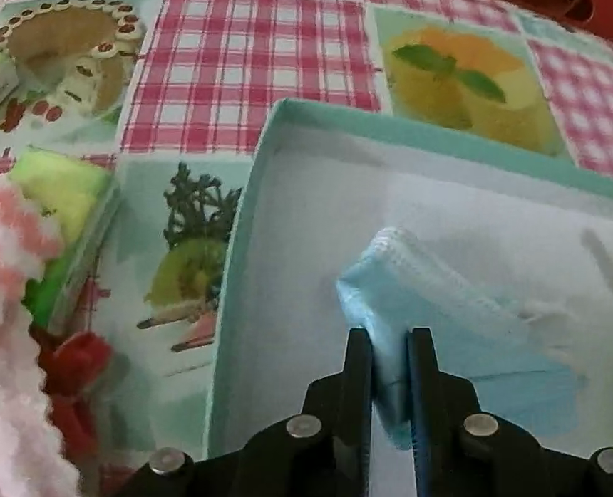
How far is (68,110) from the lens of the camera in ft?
0.592

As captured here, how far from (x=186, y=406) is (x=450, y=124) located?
0.181 m

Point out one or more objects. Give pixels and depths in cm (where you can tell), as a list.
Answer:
- blue face mask (444, 347)
- white tray (272, 139): 16.4 cm
- checked tablecloth (259, 25): 21.9 cm

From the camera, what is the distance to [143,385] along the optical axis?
13.9cm

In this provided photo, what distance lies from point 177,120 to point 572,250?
19.8cm

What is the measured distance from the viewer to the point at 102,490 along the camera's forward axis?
0.121 metres

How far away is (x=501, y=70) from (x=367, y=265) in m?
0.183

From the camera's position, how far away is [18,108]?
6.97 inches

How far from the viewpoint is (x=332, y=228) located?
0.564 feet

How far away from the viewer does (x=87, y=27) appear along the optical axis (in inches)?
7.94

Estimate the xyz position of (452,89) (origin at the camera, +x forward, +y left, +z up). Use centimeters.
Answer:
(22.3, -7.9, 9.0)

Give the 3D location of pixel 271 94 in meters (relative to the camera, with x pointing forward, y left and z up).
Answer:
(0.200, 0.018, 0.073)

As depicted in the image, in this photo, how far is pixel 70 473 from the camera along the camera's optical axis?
0.098 metres

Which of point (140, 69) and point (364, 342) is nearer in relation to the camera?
point (364, 342)

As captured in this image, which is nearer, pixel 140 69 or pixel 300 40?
pixel 140 69

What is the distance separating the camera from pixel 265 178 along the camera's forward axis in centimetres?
16.7

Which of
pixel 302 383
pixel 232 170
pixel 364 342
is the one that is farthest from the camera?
pixel 232 170

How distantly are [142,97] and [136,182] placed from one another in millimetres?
47
